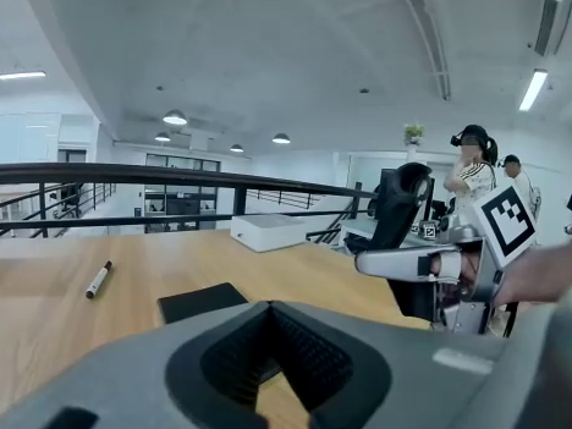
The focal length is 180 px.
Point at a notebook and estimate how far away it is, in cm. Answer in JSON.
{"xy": [201, 302], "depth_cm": 30.6}
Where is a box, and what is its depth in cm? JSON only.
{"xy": [268, 230], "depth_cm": 62.1}
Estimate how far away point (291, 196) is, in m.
6.35
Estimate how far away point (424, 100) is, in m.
3.12
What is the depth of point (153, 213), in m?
6.49
